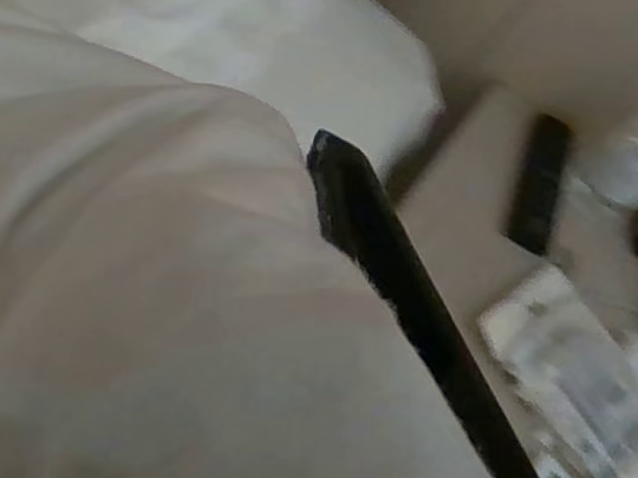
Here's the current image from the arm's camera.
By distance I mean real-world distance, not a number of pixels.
Operator: How far from the point at (114, 31) is the point at (515, 138)?
Robot: 48.6 cm.
Operator: The point at (585, 281) is less than 200 cm from camera, true?
Robot: Yes.
Operator: Is the separation between the point at (579, 377) and the camera under 90 cm?
Robot: Yes.
